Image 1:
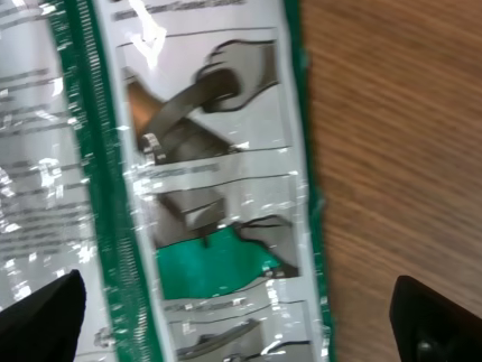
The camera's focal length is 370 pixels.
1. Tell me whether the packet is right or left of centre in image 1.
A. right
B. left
B.
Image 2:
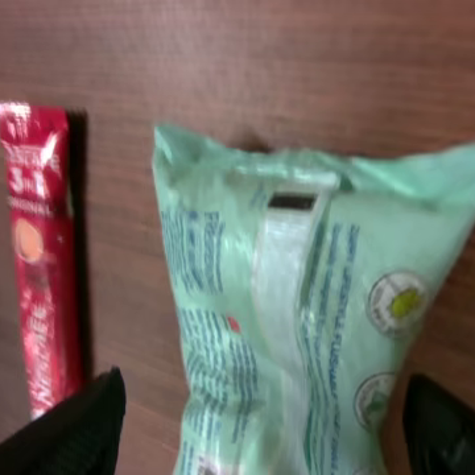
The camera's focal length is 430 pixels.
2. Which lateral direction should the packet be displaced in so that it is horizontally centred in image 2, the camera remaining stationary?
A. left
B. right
B.
